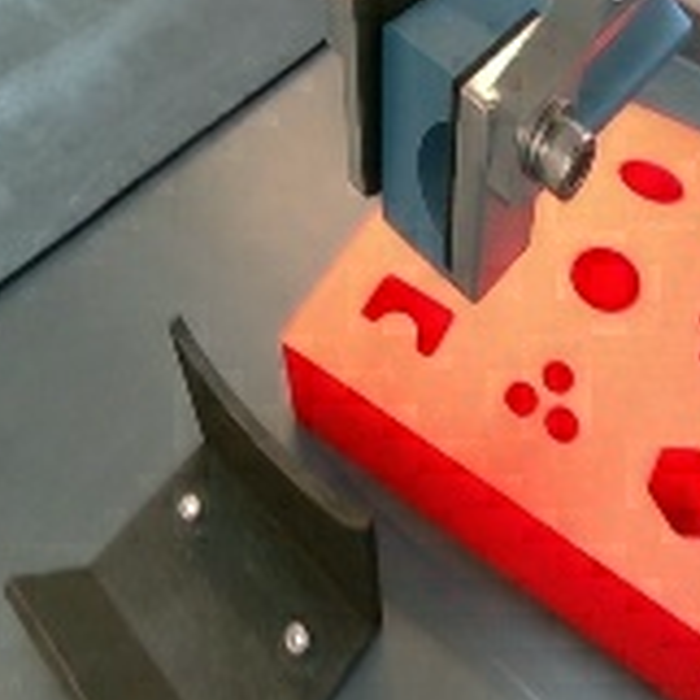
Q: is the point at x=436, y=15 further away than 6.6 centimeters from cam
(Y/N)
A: Y
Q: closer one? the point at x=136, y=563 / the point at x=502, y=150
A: the point at x=502, y=150
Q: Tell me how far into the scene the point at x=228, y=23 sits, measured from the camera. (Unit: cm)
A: ~50.6 centimeters
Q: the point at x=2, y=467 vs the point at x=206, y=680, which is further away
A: the point at x=2, y=467
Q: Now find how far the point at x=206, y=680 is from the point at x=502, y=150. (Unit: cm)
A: ~23.9 centimeters
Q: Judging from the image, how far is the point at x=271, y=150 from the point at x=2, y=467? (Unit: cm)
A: ~22.9 centimeters
